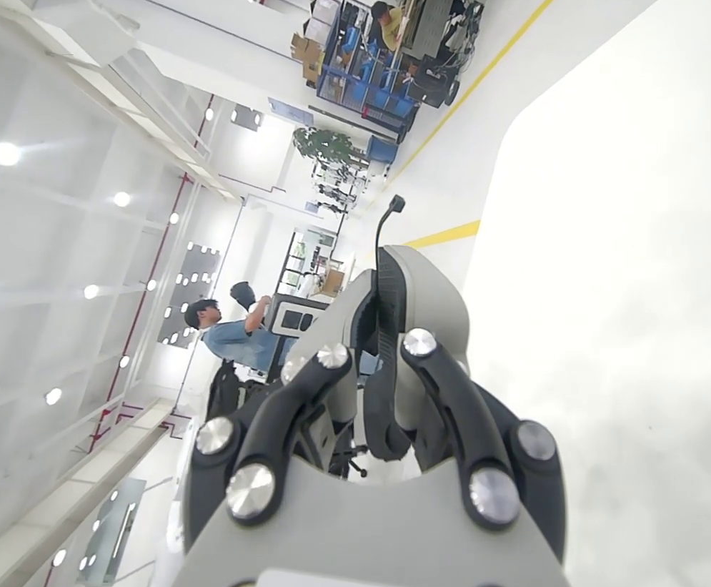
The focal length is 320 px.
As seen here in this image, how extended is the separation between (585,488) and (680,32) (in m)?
0.392

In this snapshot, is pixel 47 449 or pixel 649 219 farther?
pixel 47 449

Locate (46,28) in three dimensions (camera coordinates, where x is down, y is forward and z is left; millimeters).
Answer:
(-2715, 3219, 3145)

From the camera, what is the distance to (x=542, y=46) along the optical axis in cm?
171.9

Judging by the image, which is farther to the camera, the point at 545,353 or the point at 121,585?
the point at 121,585

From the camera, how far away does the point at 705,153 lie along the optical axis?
0.205 metres

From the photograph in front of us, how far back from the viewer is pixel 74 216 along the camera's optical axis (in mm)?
4504

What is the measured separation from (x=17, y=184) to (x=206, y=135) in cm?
347.0

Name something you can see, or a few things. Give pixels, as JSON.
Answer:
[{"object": "black zip tie", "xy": [395, 201]}]

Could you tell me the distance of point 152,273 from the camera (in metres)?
6.467

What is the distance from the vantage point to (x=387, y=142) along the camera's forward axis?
482.9 centimetres

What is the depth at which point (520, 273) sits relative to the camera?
1.241ft

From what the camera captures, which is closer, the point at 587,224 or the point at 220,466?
the point at 220,466

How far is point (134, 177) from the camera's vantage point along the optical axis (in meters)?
5.386

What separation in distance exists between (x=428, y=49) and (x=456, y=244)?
2.525 m

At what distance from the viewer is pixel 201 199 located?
22.044 feet

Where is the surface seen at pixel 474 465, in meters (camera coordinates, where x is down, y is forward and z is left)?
(0.034, 0.065, -0.024)

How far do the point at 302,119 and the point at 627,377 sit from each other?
18.234 feet
